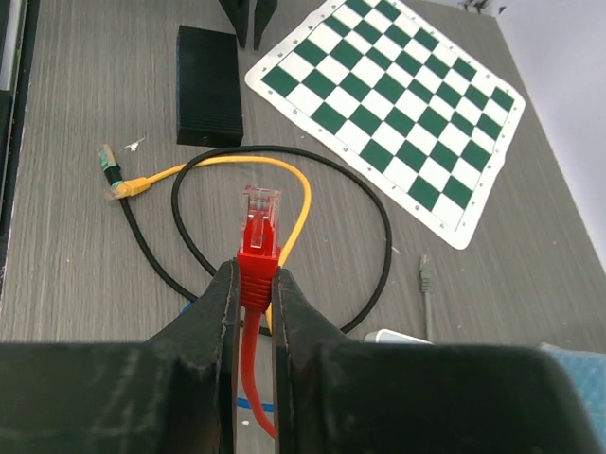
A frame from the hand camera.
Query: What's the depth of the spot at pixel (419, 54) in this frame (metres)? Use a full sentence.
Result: In camera coordinates, the spot at pixel (419, 54) has a depth of 0.620 metres.
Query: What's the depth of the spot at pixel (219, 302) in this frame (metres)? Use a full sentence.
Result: In camera coordinates, the spot at pixel (219, 302) has a depth of 0.104 metres.
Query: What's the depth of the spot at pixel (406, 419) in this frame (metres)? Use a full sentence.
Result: In camera coordinates, the spot at pixel (406, 419) has a depth of 0.031 metres.
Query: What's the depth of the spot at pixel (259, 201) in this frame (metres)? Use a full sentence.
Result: In camera coordinates, the spot at pixel (259, 201) has a depth of 0.124 metres.
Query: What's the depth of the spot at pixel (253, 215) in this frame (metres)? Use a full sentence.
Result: In camera coordinates, the spot at pixel (253, 215) has a depth of 0.125 metres.
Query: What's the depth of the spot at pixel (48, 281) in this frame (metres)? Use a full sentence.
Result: In camera coordinates, the spot at pixel (48, 281) has a depth of 0.319 metres.
